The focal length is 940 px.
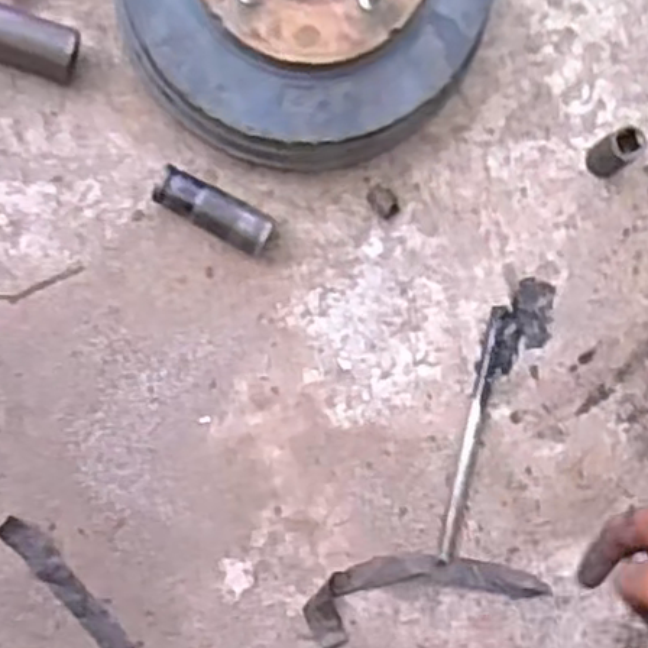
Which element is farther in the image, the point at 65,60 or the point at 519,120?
the point at 519,120

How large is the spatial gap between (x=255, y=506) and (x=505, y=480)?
0.17 metres

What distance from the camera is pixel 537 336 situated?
0.64 m

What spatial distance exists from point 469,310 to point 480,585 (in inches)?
7.17

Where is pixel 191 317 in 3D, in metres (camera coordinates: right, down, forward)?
(-0.087, -0.004, 0.613)

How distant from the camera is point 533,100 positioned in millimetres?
663

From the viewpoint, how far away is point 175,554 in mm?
595

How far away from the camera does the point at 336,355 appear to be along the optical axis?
62.7 cm

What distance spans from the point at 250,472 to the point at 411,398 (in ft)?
0.38

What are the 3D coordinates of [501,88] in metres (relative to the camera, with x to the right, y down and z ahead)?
(0.114, -0.151, 0.661)

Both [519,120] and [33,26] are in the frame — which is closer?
[33,26]

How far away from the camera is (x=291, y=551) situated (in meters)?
0.61

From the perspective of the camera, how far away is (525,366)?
2.104 feet

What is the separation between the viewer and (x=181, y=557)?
595 millimetres

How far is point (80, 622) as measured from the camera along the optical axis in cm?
58.2

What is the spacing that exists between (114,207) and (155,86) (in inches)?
3.14

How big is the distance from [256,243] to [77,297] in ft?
0.40

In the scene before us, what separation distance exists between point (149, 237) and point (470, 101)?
229mm

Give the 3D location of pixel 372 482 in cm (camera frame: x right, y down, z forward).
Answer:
(3.2, 10.6, 62.0)

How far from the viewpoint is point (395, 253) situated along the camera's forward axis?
64.1 cm
